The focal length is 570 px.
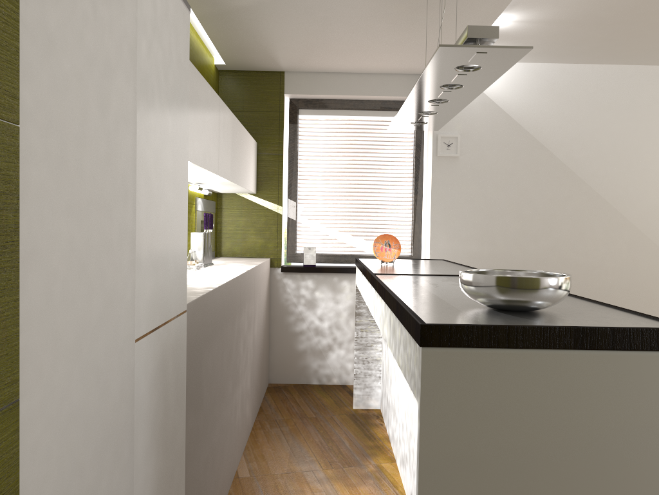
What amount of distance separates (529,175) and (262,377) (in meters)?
2.74

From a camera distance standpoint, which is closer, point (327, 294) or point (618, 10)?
point (618, 10)

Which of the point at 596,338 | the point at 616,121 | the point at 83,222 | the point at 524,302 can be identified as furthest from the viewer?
the point at 616,121

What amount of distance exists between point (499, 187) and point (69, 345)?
424 cm

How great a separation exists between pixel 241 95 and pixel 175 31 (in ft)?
10.5

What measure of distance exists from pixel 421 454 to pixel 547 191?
391cm

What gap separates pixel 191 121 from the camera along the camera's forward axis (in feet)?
8.23

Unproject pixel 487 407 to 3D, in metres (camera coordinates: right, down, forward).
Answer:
(0.37, 0.37, 1.34)

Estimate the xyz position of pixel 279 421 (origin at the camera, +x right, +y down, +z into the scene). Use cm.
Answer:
(-35, 121, 397)

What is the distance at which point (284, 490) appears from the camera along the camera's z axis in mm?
2942

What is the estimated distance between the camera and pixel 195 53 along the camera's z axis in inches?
157

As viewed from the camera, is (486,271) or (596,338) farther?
(486,271)

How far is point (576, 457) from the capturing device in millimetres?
1346

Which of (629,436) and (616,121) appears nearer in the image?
(629,436)

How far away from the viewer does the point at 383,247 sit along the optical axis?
3.60 m

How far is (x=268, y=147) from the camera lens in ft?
15.9

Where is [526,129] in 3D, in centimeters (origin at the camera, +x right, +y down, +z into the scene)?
(164, -98, 476)

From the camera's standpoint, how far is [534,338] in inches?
52.5

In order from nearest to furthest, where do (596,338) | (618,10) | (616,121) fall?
(596,338), (618,10), (616,121)

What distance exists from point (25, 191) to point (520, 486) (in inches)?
48.1

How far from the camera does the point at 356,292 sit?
4.26 meters

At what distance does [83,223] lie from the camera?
3.60ft

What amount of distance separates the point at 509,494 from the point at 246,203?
383 cm
